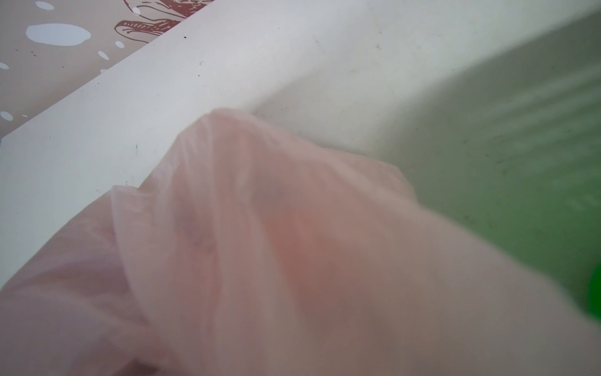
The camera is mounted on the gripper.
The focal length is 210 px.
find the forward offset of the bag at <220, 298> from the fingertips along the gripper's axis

1.3 cm

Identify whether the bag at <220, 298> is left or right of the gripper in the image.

left

